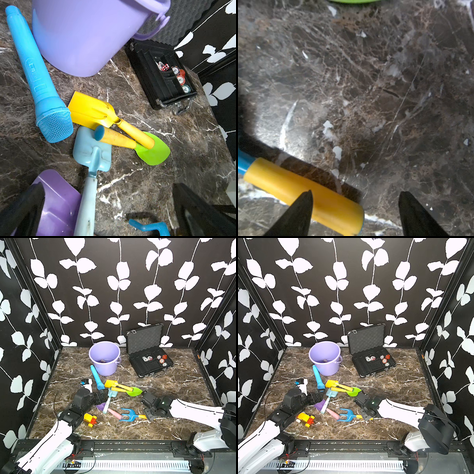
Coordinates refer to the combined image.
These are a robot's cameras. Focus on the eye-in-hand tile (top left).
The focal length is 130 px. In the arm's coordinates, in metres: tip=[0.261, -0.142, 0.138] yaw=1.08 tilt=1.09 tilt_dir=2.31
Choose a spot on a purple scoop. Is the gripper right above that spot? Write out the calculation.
Purple scoop: at (56, 200)
Going straight down, the gripper lands at: (62, 192)
Gap right in the picture ~ -0.006 m
Gap up in the picture ~ -0.009 m
Picture right, in the arm's axes = (cos(yaw), sin(yaw)) = (cos(1.08), sin(1.08)) = (0.471, 0.882)
Picture up, in the arm's axes = (-sin(yaw), cos(yaw)) = (-0.882, 0.471)
Move = gap right * picture right + gap up * picture up = -0.006 * (0.471, 0.882) + (-0.009) * (-0.882, 0.471) = (0.005, -0.010) m
Goal = tip + move = (0.261, -0.142) + (0.005, -0.010) = (0.266, -0.152) m
Length of the move = sqrt(0.005**2 + (-0.010)**2) = 0.011 m
Lined up (within 0.02 m)? 0.011 < 0.02, so yes
